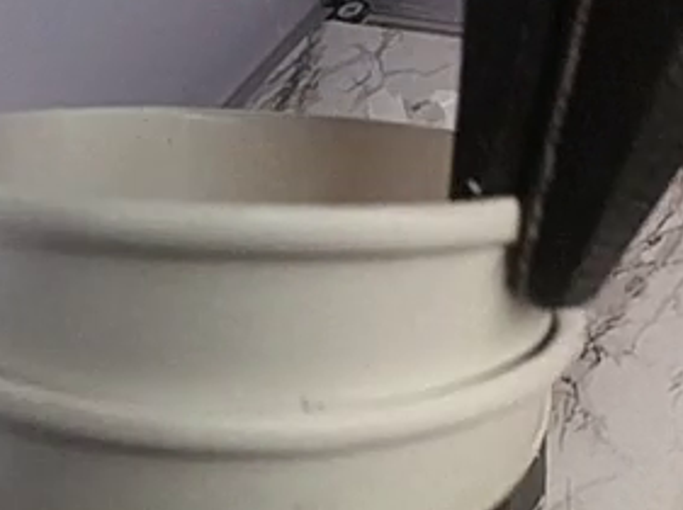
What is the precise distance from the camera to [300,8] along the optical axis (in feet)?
2.65

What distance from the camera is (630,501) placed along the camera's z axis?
1.306 feet

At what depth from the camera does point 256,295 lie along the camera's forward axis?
0.06 meters

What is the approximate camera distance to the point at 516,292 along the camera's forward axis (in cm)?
7.4

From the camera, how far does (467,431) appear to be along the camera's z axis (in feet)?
0.24

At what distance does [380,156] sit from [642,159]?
0.07m

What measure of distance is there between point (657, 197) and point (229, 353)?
0.04m

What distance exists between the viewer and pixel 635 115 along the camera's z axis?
6.2 cm

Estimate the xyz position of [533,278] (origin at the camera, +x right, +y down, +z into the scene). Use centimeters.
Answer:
(1.7, 0.2, 7.3)

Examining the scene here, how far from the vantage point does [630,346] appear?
1.499ft

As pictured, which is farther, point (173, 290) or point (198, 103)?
point (198, 103)

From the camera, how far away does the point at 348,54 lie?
73.1 cm

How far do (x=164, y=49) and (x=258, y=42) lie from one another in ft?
0.39

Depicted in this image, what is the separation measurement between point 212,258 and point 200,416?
0.043 feet

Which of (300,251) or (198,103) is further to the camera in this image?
(198,103)

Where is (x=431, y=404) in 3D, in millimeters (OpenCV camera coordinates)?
(8, 12, 68)

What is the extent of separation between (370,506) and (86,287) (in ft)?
0.10

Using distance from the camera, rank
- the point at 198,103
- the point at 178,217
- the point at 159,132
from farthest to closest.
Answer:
the point at 198,103 > the point at 159,132 > the point at 178,217

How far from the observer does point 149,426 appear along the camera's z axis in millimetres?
61

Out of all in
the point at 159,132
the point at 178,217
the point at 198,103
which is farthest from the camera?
the point at 198,103

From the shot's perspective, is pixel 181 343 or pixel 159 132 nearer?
pixel 181 343

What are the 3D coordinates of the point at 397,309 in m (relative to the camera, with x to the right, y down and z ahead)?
(0.004, 0.004, 0.064)
